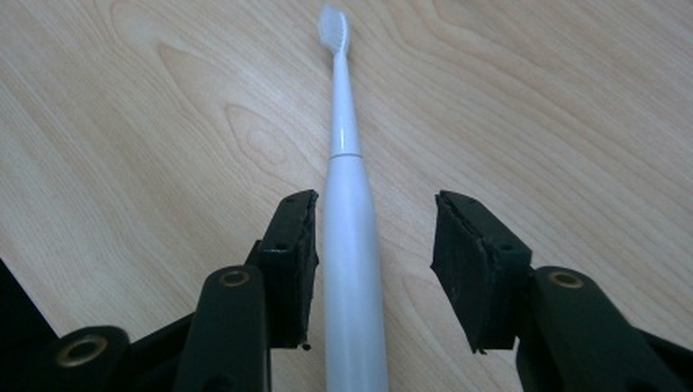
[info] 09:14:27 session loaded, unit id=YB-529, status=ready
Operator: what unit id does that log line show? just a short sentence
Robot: the unit id is YB-529.
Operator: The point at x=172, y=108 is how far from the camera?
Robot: 19 centimetres
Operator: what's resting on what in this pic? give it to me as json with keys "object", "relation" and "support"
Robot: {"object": "white toothbrush", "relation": "on", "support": "wood-grain surface"}
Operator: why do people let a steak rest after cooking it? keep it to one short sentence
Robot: resting helps the meat hold on to its juices when you cut it.
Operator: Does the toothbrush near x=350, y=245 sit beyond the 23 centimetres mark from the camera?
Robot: No
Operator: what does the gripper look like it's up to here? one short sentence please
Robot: it looks like the open gripper is lined up to grab a white toothbrush.
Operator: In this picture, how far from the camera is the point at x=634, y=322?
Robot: 16 centimetres
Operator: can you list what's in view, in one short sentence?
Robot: there's a white toothbrush, a light wood-grain surface and two black gripper fingers.
